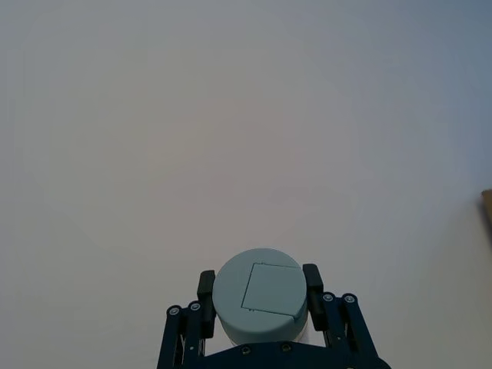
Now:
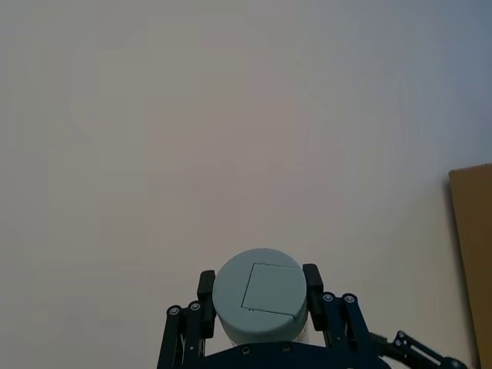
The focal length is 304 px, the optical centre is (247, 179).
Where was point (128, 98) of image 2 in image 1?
[167, 153]
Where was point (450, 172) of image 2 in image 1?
[484, 192]
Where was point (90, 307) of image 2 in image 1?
[143, 343]
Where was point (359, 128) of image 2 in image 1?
[381, 158]
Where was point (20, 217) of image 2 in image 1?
[83, 263]
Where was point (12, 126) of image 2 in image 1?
[76, 186]
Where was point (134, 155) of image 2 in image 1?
[175, 202]
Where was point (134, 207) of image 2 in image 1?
[176, 248]
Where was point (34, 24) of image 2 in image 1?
[91, 103]
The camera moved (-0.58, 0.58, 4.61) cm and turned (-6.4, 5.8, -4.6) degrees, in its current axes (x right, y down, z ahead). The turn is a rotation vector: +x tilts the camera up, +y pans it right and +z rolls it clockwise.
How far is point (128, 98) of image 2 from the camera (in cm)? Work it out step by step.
Same point in image 1: (167, 153)
Lens distortion: small
Corrected for the turn = (167, 153) rotated by (6.4, -5.8, 4.6) degrees = (135, 109)
Shift in y = 109 - 98 = 11 px
Pixels from centre = 109 - 179 = -70 px
Depth = (focal length · move down - pixels from centre · move ahead) / shift = (304 · 0.58 - (-70) · 4.61) / 11 = (176.32 - (-322.7)) / 11 = 499.02 / 11 = 45.4 cm
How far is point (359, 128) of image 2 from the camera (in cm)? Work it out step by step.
Same point in image 1: (381, 158)
Lens distortion: small
Corrected for the turn = (381, 158) rotated by (6.4, -5.8, 4.6) degrees = (350, 134)
Shift in x = 350 - 359 = -9 px, too small to triangulate
Depth ≈ 69.3 cm
